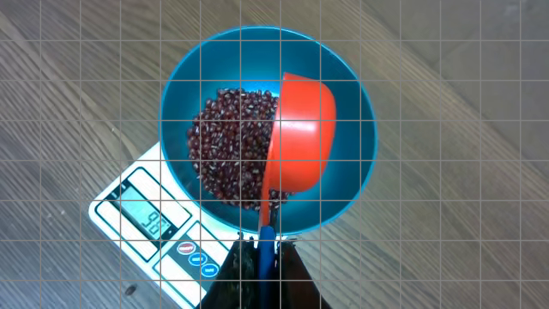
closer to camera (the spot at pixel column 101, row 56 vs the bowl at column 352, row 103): bowl at column 352, row 103
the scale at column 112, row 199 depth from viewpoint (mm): 248
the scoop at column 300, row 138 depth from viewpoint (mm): 130
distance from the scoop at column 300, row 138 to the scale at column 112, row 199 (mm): 202
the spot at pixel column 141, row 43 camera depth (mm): 315
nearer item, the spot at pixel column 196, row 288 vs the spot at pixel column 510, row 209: spot at pixel column 196, row 288
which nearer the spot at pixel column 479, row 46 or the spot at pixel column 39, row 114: spot at pixel column 39, row 114
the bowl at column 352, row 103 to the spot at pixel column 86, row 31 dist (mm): 297
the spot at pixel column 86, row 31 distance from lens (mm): 305
